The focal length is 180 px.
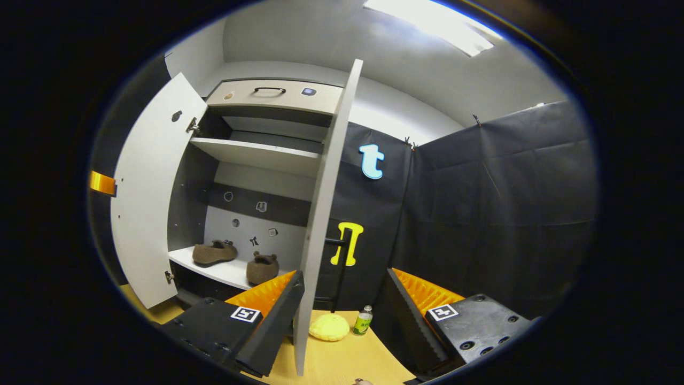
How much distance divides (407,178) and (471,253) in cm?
72.6

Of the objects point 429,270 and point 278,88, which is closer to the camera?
point 278,88

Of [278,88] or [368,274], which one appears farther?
[368,274]

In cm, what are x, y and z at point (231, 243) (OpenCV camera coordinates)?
(-48.9, 23.3, 59.9)

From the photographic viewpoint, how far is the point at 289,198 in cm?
68.8

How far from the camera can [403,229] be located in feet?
3.48

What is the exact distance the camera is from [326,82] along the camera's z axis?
0.47 m

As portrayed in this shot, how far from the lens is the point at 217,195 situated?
2.010ft

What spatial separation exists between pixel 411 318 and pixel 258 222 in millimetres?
704

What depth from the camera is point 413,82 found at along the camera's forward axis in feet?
4.19

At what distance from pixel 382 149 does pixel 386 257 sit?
0.86 m

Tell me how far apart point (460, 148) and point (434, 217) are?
486 millimetres

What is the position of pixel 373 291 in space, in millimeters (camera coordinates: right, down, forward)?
(226, 798, 1059)

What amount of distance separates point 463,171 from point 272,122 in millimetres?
950

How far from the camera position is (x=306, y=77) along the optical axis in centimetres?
144.5

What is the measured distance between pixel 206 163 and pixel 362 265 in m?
1.12

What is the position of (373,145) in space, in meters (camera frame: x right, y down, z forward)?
(0.211, -0.401, 1.108)

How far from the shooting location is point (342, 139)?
0.597 feet

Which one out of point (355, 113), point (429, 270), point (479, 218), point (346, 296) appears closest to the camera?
point (479, 218)

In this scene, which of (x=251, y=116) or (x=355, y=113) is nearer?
(x=251, y=116)

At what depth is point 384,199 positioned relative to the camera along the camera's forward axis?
1.10 meters

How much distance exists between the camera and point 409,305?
0.08m

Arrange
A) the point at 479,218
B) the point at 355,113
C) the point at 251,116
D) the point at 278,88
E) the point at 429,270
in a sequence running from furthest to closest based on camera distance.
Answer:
the point at 355,113 > the point at 429,270 > the point at 479,218 > the point at 251,116 > the point at 278,88
